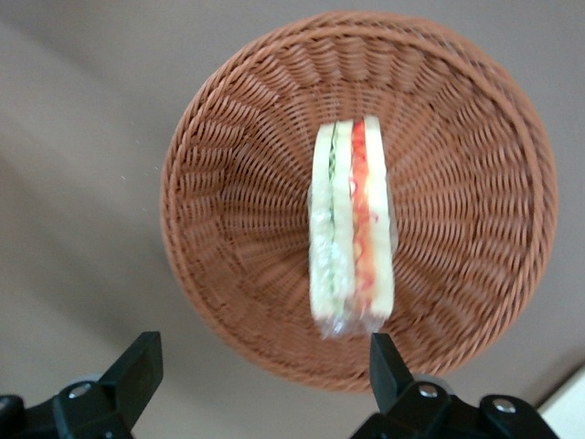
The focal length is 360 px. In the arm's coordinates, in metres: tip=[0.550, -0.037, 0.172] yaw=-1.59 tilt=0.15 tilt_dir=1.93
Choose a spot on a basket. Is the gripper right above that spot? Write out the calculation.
Basket: at (470, 165)
Going straight down, the gripper lands at: (305, 244)
Gap right in the picture ≈ 0.133 m
Gap up in the picture ≈ 0.070 m
Picture right, in the arm's axes = (cos(yaw), sin(yaw)) = (cos(-1.59), sin(-1.59)) = (-0.019, -1.000)
Picture up, in the arm's axes = (-sin(yaw), cos(yaw)) = (1.000, -0.019)
Move = gap right · picture right + gap up · picture up = 0.133 · (-0.019, -1.000) + 0.070 · (1.000, -0.019) = (0.067, -0.134) m
New position = tip + move = (0.550, -0.037) + (0.067, -0.134) = (0.617, -0.171) m
Length of the move = √(0.067² + (-0.134)²) = 0.150 m
Lined up (within 0.02 m)? 0.150 ≥ 0.02, so no
